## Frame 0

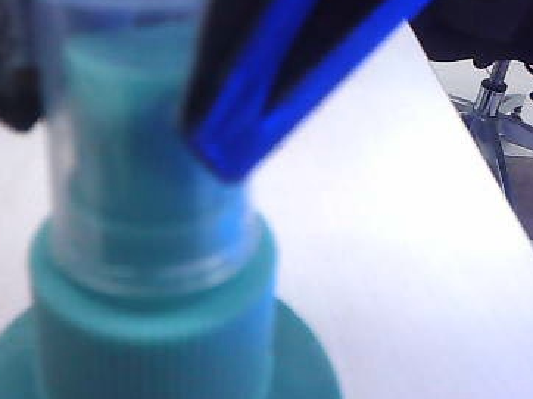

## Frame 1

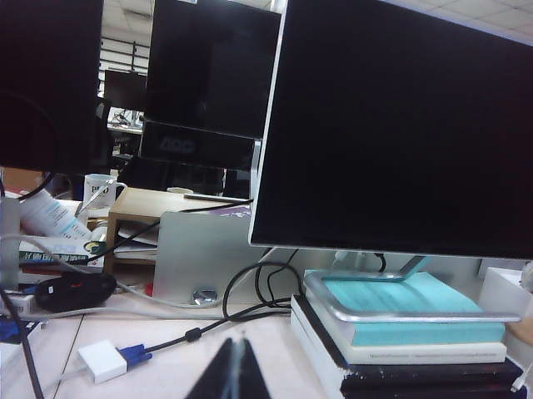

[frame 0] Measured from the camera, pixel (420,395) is 17.5 centimetres away.
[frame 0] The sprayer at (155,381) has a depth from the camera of 6.7 centimetres.
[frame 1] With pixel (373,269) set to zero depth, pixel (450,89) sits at -17.3 centimetres.
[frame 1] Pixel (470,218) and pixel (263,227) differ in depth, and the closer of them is pixel (263,227).
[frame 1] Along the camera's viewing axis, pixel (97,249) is 64.5 centimetres out.
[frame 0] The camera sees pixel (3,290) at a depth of 18.3 centimetres.
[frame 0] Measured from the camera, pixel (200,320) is 6.7 centimetres away.
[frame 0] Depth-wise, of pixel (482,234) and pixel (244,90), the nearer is pixel (244,90).
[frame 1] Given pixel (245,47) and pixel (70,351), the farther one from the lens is pixel (245,47).
